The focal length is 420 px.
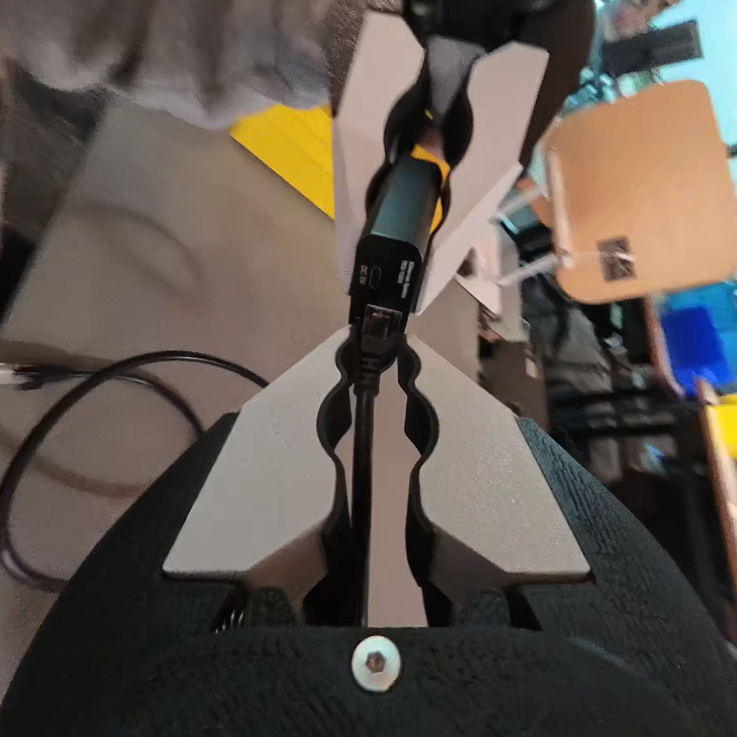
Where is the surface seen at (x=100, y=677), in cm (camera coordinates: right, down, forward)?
(-3.3, 3.9, 5.3)

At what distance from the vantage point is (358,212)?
0.504 feet

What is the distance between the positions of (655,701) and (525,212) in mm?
3103

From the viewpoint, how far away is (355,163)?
0.154 meters

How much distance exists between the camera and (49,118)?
359mm

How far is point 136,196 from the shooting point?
1.137 feet

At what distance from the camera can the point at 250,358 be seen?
15.52 inches

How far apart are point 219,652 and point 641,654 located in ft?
0.175

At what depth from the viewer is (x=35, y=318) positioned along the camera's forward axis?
283 millimetres

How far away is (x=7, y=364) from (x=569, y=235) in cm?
70.0

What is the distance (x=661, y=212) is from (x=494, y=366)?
35.3 cm

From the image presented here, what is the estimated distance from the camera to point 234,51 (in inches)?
9.27

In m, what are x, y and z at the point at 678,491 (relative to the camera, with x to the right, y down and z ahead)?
(1.320, 0.518, 1.734)

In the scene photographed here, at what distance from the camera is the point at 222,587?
63 millimetres

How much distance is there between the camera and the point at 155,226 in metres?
0.353

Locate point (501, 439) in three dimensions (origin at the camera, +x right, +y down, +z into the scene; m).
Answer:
(0.028, 0.015, 0.088)

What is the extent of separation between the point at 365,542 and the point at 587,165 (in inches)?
29.75

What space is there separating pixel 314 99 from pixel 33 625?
1.148 ft
